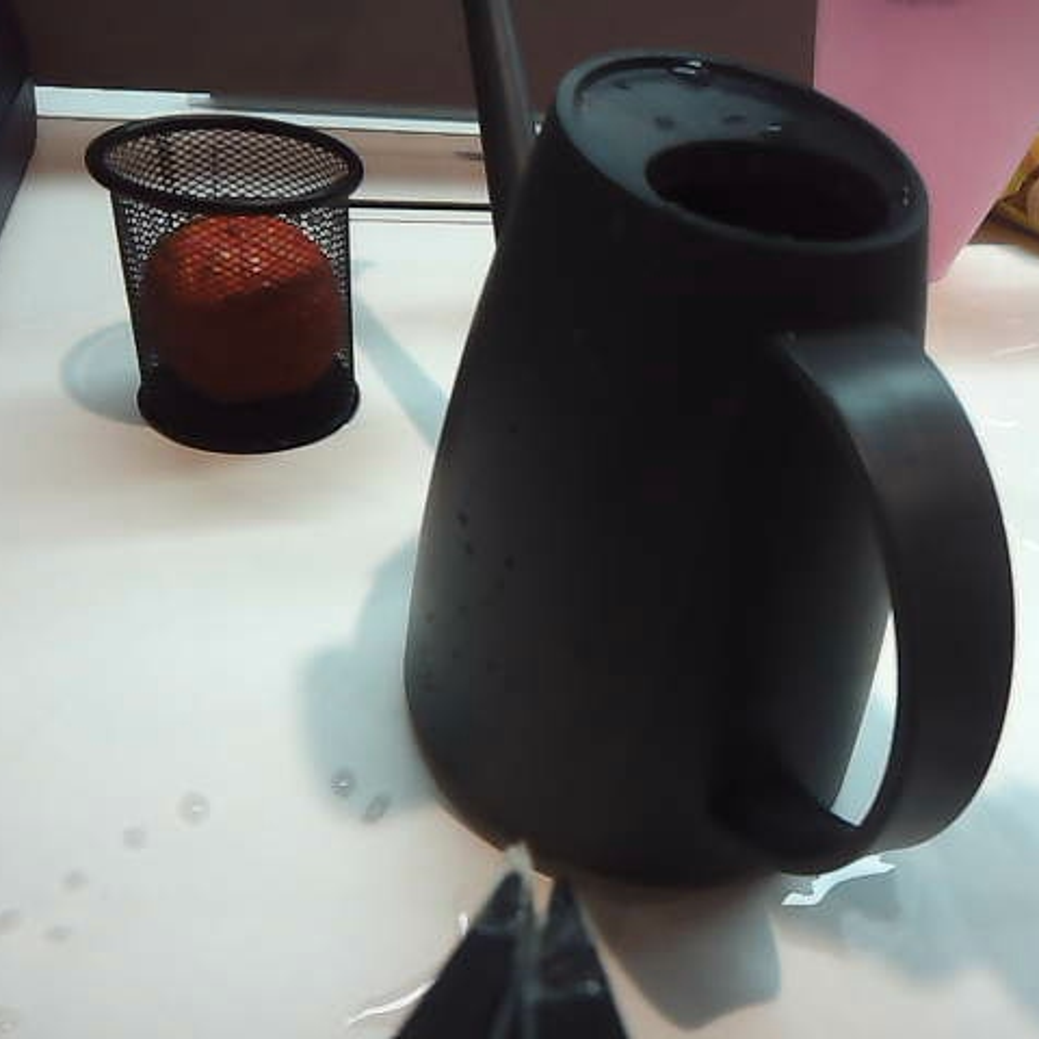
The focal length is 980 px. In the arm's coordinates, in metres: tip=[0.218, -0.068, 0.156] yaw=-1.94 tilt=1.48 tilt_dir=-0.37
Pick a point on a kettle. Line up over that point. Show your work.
Kettle: pixel (652, 496)
Going straight down, the gripper lands: below the picture
Gap right in the picture ≈ 0.015 m
Gap up in the picture ≈ 0.108 m
Picture right, in the arm's axes = (cos(yaw), sin(yaw)) = (cos(-1.94), sin(-1.94)) = (-0.361, -0.933)
Picture up, in the arm's axes = (-sin(yaw), cos(yaw)) = (0.933, -0.361)
Move = gap right * picture right + gap up * picture up = 0.015 * (-0.361, -0.933) + 0.108 * (0.933, -0.361) = (0.095, -0.053) m
New position = tip + move = (0.218, -0.068) + (0.095, -0.053) = (0.313, -0.121) m
Length of the move = sqrt(0.095^2 + (-0.053)^2) = 0.109 m
Lined up to begin with (within 0.02 m)? 0.109 >= 0.02, so no
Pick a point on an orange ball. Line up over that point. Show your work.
Orange ball: pixel (243, 282)
Going straight down, the gripper lands: below the picture
Gap right in the picture ≈ -0.122 m
Gap up in the picture ≈ 0.267 m
Picture right, in the arm's axes = (cos(yaw), sin(yaw)) = (cos(-1.94), sin(-1.94)) = (-0.361, -0.933)
Picture up, in the arm's axes = (-sin(yaw), cos(yaw)) = (0.933, -0.361)
Move = gap right * picture right + gap up * picture up = -0.122 * (-0.361, -0.933) + 0.267 * (0.933, -0.361) = (0.293, 0.017) m
New position = tip + move = (0.218, -0.068) + (0.293, 0.017) = (0.511, -0.051) m
Length of the move = sqrt(0.293^2 + 0.017^2) = 0.293 m
Lined up to begin with (within 0.02 m)? 0.293 >= 0.02, so no
